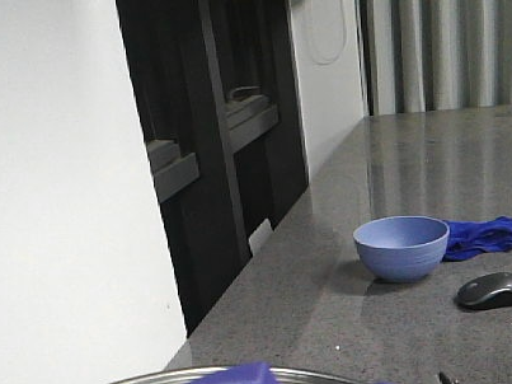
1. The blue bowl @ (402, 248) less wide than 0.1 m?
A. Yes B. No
B
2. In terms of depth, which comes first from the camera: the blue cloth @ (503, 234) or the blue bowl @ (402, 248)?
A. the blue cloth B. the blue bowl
B
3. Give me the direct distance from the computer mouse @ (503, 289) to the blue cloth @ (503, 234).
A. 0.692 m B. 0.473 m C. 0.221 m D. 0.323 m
C
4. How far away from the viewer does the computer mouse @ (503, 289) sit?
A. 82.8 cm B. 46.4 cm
A
